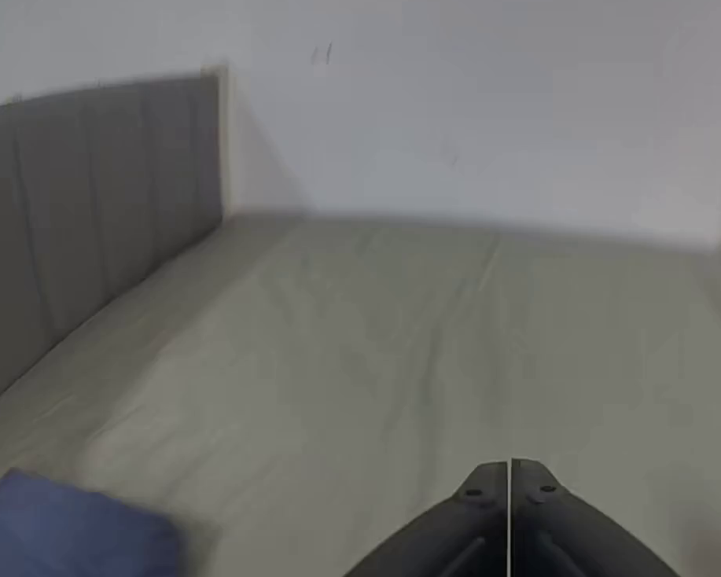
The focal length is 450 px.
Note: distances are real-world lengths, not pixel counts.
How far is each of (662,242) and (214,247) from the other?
3.695 feet

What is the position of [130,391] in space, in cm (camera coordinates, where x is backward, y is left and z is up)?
(-52.9, 30.0, -12.6)

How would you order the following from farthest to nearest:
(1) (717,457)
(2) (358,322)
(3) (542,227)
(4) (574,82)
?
1. (3) (542,227)
2. (4) (574,82)
3. (2) (358,322)
4. (1) (717,457)

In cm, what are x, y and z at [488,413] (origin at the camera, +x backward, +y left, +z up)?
(-47.5, -13.8, -14.2)

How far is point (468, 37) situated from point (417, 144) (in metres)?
0.29

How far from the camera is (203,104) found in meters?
1.00

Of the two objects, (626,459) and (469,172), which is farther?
(469,172)

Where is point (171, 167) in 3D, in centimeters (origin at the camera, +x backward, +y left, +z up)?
(-91.4, 41.9, 24.9)

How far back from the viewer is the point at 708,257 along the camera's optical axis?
903 millimetres

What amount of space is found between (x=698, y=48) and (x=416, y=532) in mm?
1240

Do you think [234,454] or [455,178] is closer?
[234,454]

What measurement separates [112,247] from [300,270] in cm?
36.1

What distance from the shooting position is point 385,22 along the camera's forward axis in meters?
0.95

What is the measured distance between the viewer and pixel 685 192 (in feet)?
3.07

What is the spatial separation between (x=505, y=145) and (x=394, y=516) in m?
0.91

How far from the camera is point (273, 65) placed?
105.9cm

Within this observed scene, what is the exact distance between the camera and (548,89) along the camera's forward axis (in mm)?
929

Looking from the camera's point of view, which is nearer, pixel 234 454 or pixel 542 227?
pixel 234 454

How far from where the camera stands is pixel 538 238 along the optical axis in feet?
3.31

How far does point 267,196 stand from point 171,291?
1.655 feet

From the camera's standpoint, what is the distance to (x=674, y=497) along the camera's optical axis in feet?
1.07

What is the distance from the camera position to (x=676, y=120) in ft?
2.85

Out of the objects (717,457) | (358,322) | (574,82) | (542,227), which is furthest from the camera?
(542,227)
